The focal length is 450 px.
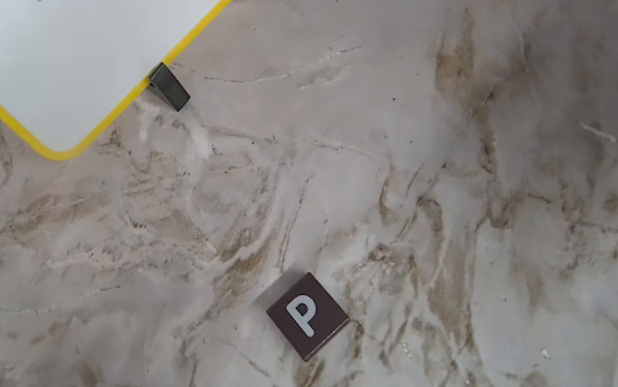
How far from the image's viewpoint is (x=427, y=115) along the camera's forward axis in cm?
28.5

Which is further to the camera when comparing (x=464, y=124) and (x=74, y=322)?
(x=464, y=124)

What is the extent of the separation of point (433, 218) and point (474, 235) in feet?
0.07

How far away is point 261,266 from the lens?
0.26 meters

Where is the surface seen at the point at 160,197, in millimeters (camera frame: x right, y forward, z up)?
(-94, 272, -3)

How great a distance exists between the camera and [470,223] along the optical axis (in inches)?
10.43

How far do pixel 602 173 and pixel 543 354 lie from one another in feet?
0.30

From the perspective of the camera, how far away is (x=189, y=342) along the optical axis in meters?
0.25

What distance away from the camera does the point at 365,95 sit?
29.0 centimetres

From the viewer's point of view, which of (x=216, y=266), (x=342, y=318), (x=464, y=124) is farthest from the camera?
(x=464, y=124)

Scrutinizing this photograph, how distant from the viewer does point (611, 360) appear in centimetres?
24.5

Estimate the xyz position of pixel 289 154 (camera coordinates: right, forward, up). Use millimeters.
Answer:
(-15, 279, 22)

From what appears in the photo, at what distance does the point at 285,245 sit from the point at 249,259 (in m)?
0.02

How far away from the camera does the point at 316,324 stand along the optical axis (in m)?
0.23

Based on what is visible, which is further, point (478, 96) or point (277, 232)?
point (478, 96)

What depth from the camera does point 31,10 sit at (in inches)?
8.33

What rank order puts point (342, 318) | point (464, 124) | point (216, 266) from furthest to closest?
point (464, 124), point (216, 266), point (342, 318)

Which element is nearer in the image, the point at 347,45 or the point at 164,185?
the point at 164,185

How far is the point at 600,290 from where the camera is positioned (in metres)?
0.26

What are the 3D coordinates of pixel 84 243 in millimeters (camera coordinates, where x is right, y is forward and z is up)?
(-141, 263, -30)

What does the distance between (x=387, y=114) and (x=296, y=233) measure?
8.6 cm

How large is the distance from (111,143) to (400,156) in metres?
0.18

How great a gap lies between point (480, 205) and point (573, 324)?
6.2cm
